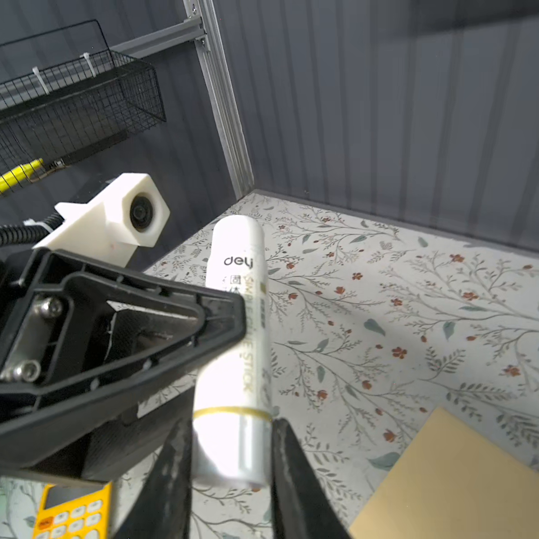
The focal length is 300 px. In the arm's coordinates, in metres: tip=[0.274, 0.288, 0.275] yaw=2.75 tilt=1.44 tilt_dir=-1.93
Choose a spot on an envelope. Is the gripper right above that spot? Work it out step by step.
Envelope: at (471, 481)
Where the gripper would land: (230, 435)
Error right in the picture: about 0.158 m
Error up in the picture: about 0.066 m (as if seen from straight overhead; perspective puts the point's pixel below the landing spot)
Picture right, in the arm's axes = (cos(yaw), sin(yaw)) = (cos(2.75), sin(2.75)) = (-0.924, 0.382)
Picture up, in the arm's axes = (-sin(yaw), cos(yaw)) = (-0.382, -0.924)
Move = error right * picture right + error up * picture up = 0.158 * (-0.924, 0.382) + 0.066 * (-0.382, -0.924) = (-0.171, -0.001) m
Goal = tip + move = (0.274, 0.288) + (-0.171, -0.001) = (0.103, 0.287) m
Length of the move = sqrt((-0.171)^2 + (-0.001)^2) = 0.171 m
Lined up (within 0.02 m)? 0.171 >= 0.02, so no
